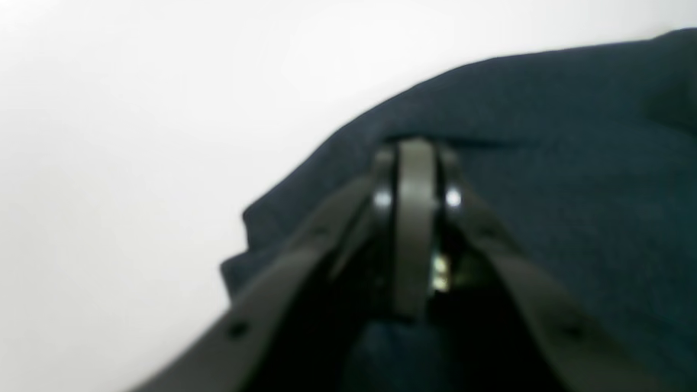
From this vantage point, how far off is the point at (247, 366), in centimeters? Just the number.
5.8
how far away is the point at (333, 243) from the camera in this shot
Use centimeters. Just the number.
8.4
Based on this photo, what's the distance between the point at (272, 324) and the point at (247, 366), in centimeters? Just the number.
0.8
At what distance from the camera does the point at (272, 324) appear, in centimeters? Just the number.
6.5
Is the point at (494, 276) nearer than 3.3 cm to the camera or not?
No
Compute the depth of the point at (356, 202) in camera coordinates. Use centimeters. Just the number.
9.6
